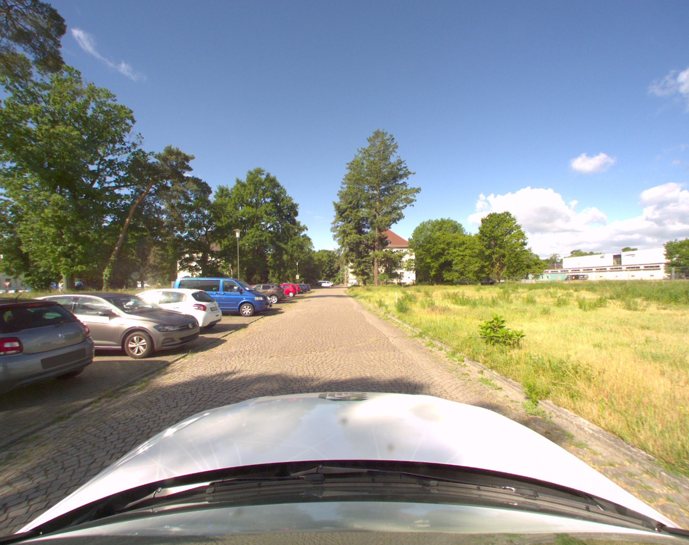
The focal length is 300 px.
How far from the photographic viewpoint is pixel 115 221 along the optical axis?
137 ft

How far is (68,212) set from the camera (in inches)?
1415

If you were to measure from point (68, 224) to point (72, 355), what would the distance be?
4390 centimetres

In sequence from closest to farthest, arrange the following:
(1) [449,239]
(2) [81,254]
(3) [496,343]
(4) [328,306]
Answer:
1. (3) [496,343]
2. (4) [328,306]
3. (2) [81,254]
4. (1) [449,239]

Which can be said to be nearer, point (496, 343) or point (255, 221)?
point (496, 343)

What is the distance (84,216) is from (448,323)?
4519 cm

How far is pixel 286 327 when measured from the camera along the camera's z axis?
1018 cm

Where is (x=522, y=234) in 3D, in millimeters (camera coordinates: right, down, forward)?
(25299, -5258, 42808)

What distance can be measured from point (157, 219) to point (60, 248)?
10437mm

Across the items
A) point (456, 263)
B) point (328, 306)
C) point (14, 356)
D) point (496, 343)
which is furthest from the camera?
point (456, 263)

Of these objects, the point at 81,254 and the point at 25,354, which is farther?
the point at 81,254

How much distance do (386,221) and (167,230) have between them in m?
33.0

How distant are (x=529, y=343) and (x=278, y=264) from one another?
59529 millimetres

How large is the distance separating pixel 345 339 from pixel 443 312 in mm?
5751

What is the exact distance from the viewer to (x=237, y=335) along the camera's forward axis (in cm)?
920

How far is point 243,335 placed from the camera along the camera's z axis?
8.99 m

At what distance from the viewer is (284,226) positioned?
65.6m

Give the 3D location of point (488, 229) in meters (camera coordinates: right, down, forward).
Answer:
(21.26, -6.29, 44.47)

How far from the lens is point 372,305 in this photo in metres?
19.1

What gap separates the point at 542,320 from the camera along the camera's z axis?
1039 centimetres

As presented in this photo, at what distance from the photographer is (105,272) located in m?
34.9

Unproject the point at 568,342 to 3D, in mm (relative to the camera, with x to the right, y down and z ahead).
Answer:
(4818, 1479, 6428)

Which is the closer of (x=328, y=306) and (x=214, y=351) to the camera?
(x=214, y=351)
